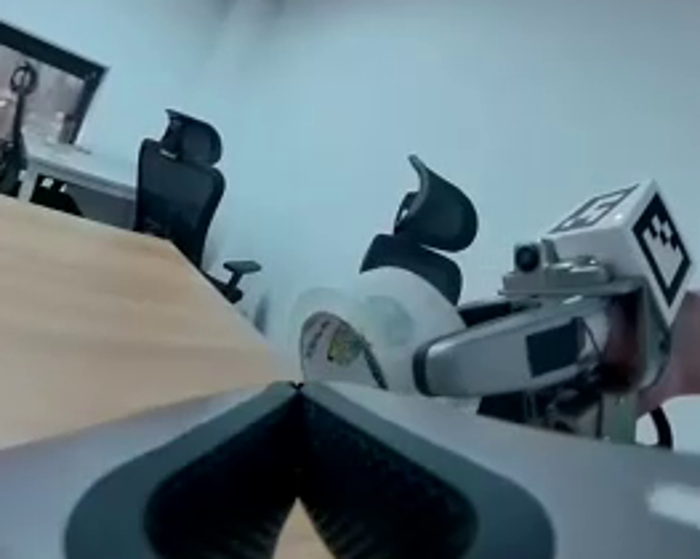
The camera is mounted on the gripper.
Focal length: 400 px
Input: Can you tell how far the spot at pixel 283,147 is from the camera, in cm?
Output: around 205.5 cm
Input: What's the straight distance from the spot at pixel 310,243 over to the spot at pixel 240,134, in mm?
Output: around 1004 mm
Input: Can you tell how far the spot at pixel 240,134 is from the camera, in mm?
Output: around 2334 mm
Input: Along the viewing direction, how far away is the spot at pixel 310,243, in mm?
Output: around 1865 mm
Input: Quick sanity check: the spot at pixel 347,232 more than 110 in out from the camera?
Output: no
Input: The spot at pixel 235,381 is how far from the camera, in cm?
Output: around 58.8 cm
